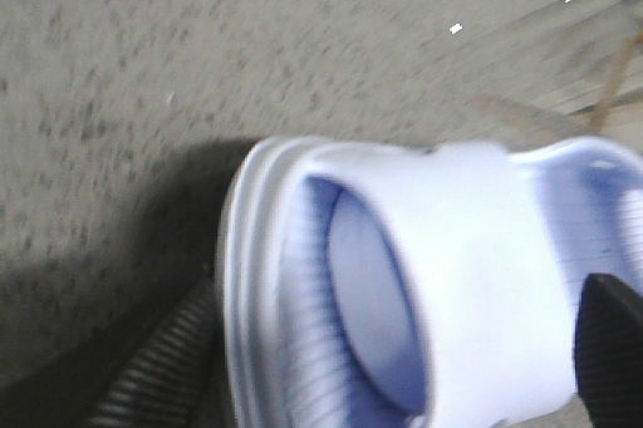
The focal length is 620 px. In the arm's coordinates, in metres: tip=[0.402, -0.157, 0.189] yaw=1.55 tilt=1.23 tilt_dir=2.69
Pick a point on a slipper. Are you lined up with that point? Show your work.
Slipper: at (399, 284)
Going straight down, the gripper lands at: (281, 349)
Error right in the picture ≈ 0.019 m
Error up in the picture ≈ 0.016 m
Picture right, in the arm's axes = (cos(yaw), sin(yaw)) = (cos(1.55), sin(1.55)) = (0.021, 1.000)
Picture up, in the arm's axes = (-sin(yaw), cos(yaw)) = (-1.000, 0.021)
Move = error right × picture right + error up × picture up = 0.019 × (0.021, 1.000) + 0.016 × (-1.000, 0.021) = (-0.016, 0.019) m
Goal = tip + move = (0.402, -0.157) + (-0.016, 0.019) = (0.386, -0.138) m
Distance to move = √((-0.016)² + 0.019²) = 0.025 m
Lined up (within 0.02 m)? 0.025 ≥ 0.02, so no
